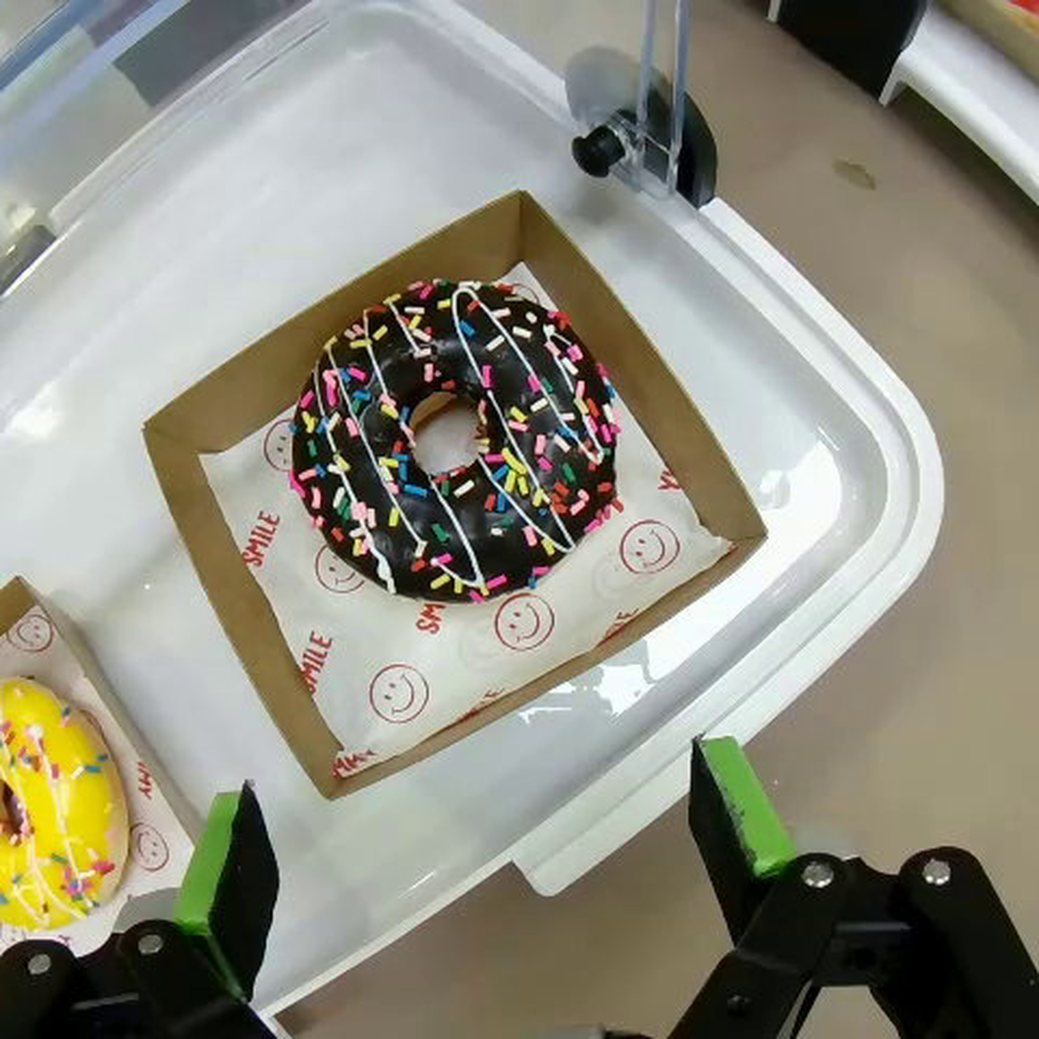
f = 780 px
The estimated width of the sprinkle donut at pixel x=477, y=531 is 0.091 meters.
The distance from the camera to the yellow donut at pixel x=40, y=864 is 0.214 meters.
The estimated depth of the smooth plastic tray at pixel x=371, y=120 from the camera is 0.278 meters.
